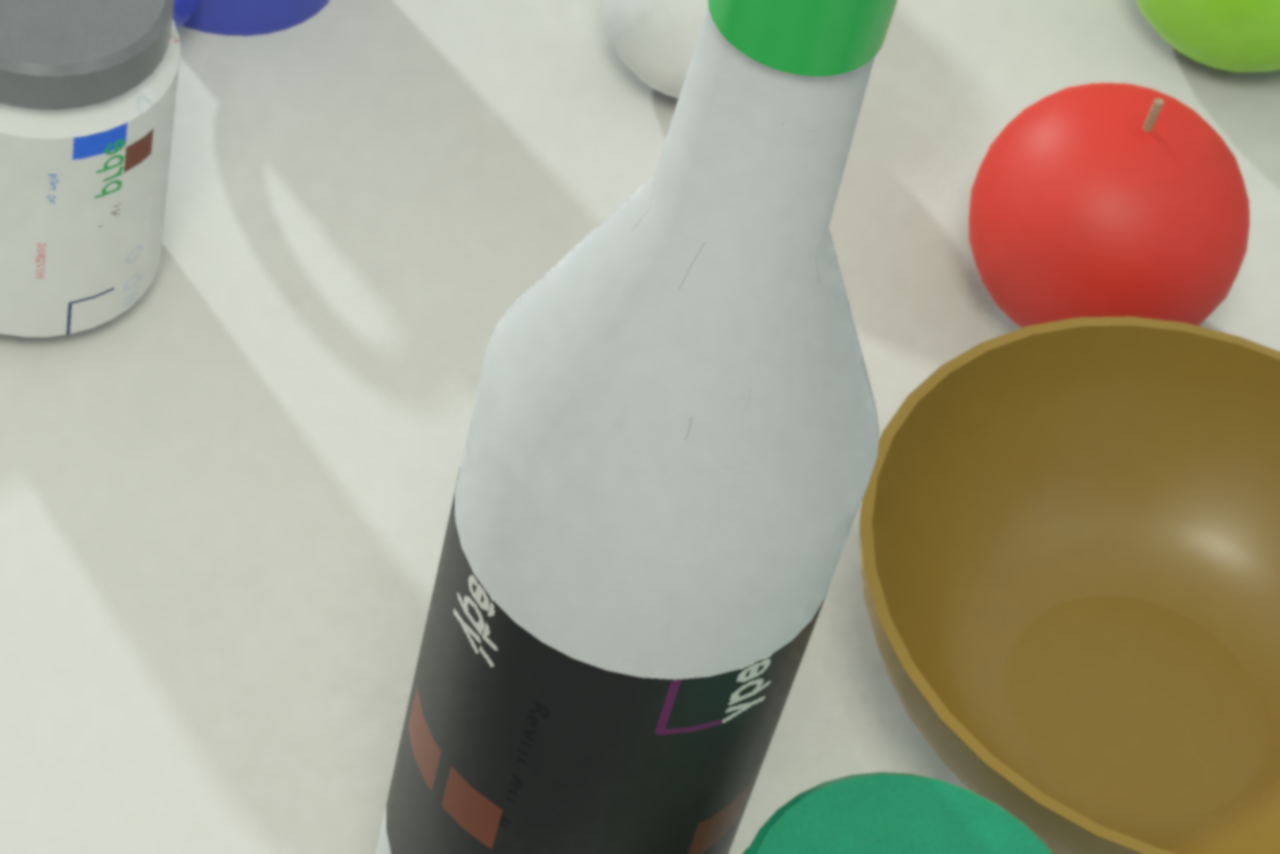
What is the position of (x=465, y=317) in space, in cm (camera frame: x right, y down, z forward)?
(-4.7, -3.0, 83.2)

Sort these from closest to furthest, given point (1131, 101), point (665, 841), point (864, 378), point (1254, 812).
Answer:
point (864, 378)
point (665, 841)
point (1254, 812)
point (1131, 101)

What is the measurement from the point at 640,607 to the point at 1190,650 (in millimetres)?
278

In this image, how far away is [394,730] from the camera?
2.429 ft

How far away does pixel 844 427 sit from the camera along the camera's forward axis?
1.823ft

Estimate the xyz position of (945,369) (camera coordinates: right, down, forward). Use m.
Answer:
(0.077, -0.014, 0.773)

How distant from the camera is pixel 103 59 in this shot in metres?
0.731

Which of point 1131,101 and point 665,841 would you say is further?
point 1131,101

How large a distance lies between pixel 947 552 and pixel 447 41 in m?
0.230

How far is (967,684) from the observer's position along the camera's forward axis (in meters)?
0.774

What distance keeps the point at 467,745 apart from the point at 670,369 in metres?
0.116

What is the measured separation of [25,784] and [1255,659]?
31.6 cm

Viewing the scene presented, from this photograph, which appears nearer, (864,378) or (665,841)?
(864,378)

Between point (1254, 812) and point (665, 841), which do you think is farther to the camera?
point (1254, 812)

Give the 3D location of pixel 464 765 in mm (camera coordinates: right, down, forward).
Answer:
(-35, 68, 619)

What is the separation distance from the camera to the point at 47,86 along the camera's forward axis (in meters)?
0.729

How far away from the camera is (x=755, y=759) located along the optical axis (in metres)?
0.625

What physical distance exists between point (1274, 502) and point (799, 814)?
249 millimetres

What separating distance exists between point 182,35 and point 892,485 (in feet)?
0.858

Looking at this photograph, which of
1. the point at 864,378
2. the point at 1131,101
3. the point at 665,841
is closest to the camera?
the point at 864,378

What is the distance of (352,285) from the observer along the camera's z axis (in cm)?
83.2

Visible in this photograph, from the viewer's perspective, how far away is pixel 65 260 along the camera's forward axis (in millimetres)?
773

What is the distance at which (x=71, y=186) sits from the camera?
0.753 metres
